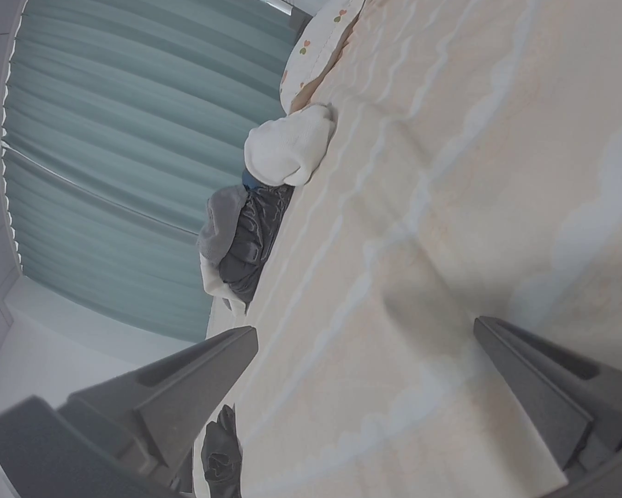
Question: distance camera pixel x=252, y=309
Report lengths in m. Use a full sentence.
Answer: Pixel x=252, y=309 sits 0.454 metres from the camera.

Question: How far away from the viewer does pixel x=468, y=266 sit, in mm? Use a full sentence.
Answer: From the viewpoint of this photo, pixel x=468, y=266 is 91 millimetres away.

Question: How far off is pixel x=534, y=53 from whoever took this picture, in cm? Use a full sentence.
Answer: The depth of pixel x=534, y=53 is 5.9 centimetres.

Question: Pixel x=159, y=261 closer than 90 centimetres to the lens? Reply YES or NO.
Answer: NO

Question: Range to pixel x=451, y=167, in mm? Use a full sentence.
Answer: The distance from the camera to pixel x=451, y=167 is 109 millimetres.

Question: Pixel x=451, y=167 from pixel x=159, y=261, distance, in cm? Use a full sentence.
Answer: The segment joining pixel x=451, y=167 and pixel x=159, y=261 has a length of 242.7 centimetres.

